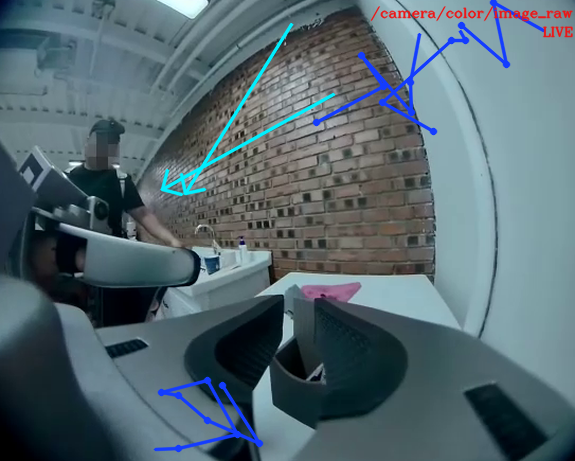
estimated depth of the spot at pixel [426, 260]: 52cm
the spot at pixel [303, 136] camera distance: 78cm
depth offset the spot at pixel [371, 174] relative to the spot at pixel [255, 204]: -39cm
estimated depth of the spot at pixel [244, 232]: 109cm
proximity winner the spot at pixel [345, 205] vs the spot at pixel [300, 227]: the spot at pixel [345, 205]
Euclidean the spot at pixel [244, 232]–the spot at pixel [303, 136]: 72cm
